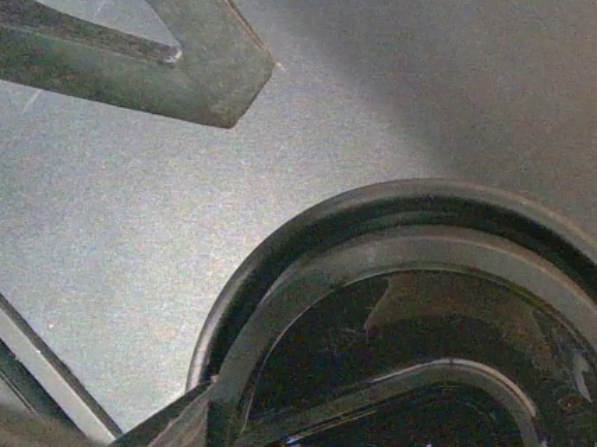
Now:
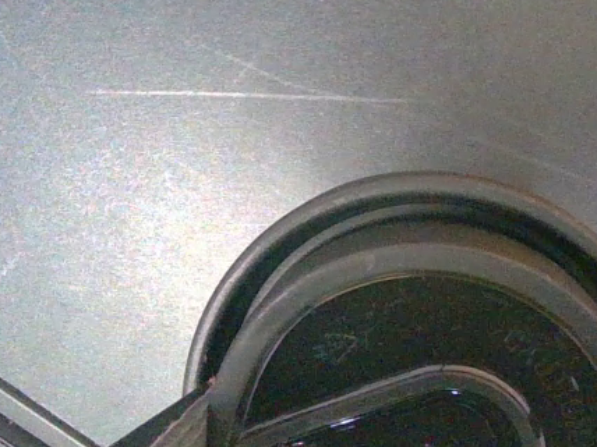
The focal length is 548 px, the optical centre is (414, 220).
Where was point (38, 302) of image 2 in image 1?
hidden
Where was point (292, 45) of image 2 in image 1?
hidden
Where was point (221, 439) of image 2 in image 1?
on the gripper
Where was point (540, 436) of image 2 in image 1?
moved
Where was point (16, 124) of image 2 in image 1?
[227, 239]
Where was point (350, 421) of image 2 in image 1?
moved
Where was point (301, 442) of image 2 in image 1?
moved
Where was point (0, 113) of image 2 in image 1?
[216, 227]
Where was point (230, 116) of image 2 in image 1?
hidden
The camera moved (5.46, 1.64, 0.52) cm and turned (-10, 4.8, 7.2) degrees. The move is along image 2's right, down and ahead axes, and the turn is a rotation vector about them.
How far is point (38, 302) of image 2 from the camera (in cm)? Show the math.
In image 1: hidden, so can't triangulate
Estimated depth ≈ 20.2 cm
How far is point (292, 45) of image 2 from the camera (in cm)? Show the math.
In image 1: hidden, so can't triangulate
Estimated depth ≈ 19.2 cm
